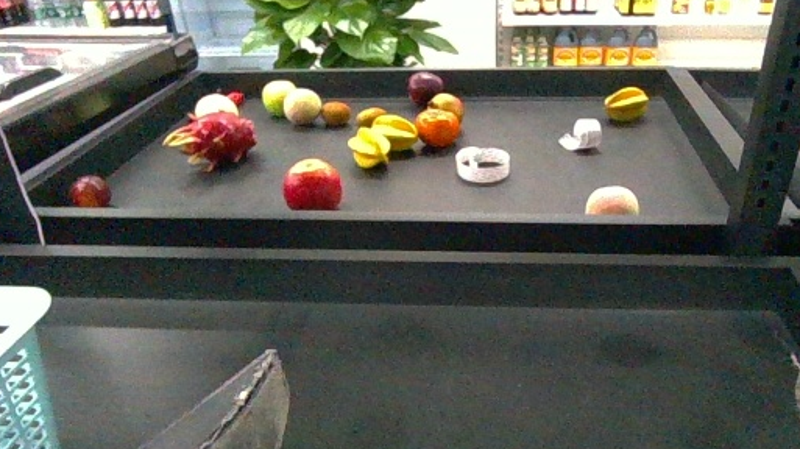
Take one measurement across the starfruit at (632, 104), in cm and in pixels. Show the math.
Real span ≈ 9.1 cm
Edges: (605, 104), (647, 104)
Apparent span = 647 - 605 = 42 px
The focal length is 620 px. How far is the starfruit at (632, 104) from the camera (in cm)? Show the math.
Distance = focal length * real span / apparent span = 620 * 9.1 / 42 = 134.3 cm
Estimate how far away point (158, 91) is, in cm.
149.6
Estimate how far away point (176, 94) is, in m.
1.446
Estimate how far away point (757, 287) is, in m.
0.774
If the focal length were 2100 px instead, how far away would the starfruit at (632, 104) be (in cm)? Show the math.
Distance = focal length * real span / apparent span = 2100 * 9.1 / 42 = 455.0 cm
